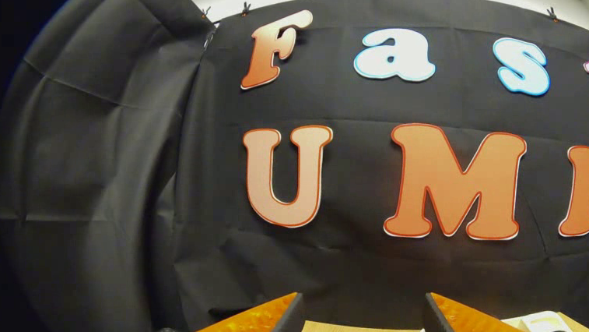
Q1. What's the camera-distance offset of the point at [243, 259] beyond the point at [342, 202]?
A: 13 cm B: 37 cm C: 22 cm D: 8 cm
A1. A

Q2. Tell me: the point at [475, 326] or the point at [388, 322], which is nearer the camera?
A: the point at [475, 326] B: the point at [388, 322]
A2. A

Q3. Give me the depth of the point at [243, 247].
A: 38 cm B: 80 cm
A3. B

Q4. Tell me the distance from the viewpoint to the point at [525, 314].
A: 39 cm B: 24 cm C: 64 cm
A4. A

